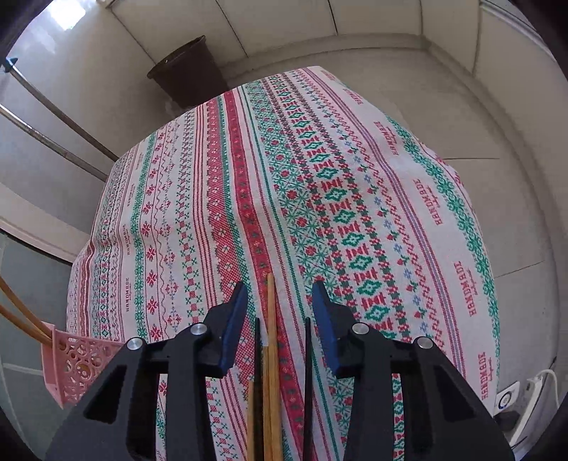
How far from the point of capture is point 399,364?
0.063m

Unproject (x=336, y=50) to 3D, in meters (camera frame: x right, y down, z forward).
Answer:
(0.251, -0.820, 0.690)

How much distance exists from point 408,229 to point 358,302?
0.204 ft

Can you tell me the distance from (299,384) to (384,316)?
2.85 inches

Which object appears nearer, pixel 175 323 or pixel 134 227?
pixel 175 323

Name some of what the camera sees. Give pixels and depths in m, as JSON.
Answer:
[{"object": "knitted-pattern tablecloth", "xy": [284, 199], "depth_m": 0.163}]

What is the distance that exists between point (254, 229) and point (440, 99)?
728 millimetres

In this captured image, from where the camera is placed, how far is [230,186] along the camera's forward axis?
0.188 m

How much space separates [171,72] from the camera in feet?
1.682

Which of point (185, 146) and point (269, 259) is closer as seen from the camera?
point (269, 259)

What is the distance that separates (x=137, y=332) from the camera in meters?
0.179

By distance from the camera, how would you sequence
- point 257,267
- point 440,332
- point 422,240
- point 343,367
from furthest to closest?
point 257,267 → point 422,240 → point 440,332 → point 343,367

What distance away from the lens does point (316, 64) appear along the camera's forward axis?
26.67 inches

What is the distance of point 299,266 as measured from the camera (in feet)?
0.498

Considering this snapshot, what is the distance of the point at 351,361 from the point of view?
0.212 feet

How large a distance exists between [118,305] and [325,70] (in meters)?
0.414

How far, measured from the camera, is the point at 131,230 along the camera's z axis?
22.1 cm

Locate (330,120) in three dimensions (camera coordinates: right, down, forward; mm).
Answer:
(48, -109, 186)
